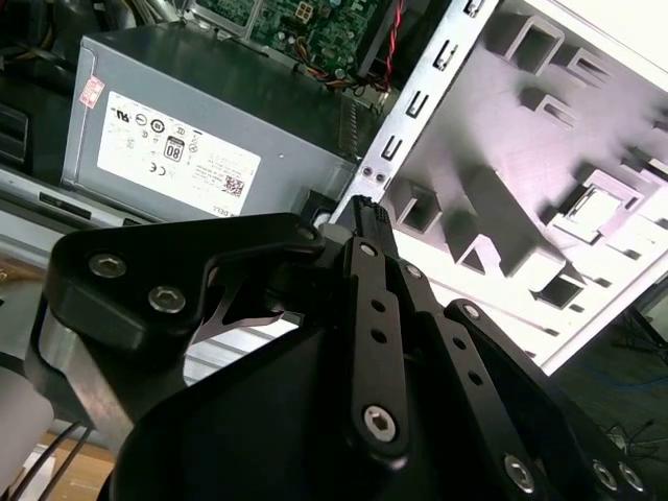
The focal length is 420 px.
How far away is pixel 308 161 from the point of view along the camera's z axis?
0.690 feet

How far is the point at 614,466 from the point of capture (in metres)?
0.078

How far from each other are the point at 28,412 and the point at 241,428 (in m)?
0.428

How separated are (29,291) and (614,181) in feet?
1.948

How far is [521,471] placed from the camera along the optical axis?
0.064 metres

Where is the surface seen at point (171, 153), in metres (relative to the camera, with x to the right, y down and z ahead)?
(-0.082, -0.049, 0.211)

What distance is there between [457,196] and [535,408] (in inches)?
12.26

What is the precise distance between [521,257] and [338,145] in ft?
0.434

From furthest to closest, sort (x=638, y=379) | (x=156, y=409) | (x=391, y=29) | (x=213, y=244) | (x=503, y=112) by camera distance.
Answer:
(x=638, y=379), (x=503, y=112), (x=391, y=29), (x=213, y=244), (x=156, y=409)

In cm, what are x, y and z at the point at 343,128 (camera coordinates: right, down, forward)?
(0.7, -7.3, 25.3)

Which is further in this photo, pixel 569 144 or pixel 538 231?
pixel 569 144

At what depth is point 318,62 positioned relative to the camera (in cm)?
31.5

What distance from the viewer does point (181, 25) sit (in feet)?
0.901

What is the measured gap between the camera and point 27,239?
0.432 m

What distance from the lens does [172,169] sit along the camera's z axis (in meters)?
0.215

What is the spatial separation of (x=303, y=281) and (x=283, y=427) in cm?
5.0

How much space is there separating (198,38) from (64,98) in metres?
0.146

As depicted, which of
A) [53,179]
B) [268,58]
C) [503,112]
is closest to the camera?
[53,179]

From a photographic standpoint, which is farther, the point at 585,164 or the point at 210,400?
the point at 585,164

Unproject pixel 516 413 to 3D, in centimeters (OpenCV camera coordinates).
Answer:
(4.3, 3.9, 9.6)

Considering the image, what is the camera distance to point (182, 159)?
0.695 feet

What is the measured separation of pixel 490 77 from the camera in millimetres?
328

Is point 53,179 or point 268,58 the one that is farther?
point 268,58
